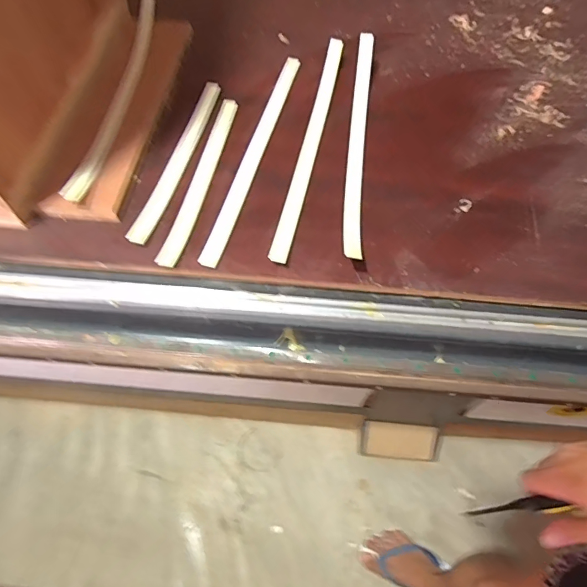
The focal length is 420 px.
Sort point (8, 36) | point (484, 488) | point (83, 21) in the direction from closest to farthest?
1. point (8, 36)
2. point (83, 21)
3. point (484, 488)

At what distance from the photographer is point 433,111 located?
0.81m

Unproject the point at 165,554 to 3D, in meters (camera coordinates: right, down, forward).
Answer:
(-0.317, 0.645, 1.045)

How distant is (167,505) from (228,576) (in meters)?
0.23

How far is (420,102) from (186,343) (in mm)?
633

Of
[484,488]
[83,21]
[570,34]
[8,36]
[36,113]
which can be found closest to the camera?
[8,36]

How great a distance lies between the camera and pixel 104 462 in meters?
1.13

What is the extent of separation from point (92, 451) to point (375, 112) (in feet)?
3.57

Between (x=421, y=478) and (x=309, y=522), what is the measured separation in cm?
31.8

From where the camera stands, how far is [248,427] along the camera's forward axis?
120.9 cm

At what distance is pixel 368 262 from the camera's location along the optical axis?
2.083 feet

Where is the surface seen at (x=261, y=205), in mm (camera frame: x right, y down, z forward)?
(-52, -142, 685)

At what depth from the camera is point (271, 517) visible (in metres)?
1.09

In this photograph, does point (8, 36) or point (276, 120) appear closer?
point (8, 36)

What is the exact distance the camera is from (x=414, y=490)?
3.696ft

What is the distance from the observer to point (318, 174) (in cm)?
74.2

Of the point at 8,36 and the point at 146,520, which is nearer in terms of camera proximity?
the point at 8,36

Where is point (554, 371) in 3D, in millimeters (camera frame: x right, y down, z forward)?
(426, 127, 690)

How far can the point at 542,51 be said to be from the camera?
92.8cm

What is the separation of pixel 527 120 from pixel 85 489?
131.2 cm

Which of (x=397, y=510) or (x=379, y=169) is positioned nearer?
(x=379, y=169)

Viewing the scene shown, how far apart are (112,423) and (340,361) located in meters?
0.80

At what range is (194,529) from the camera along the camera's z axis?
1.08 metres
